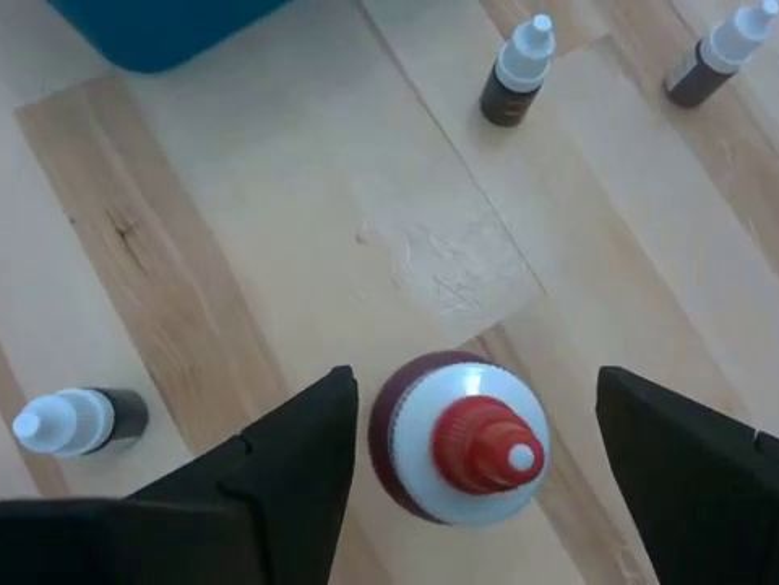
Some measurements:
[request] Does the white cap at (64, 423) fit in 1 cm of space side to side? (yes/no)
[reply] No.
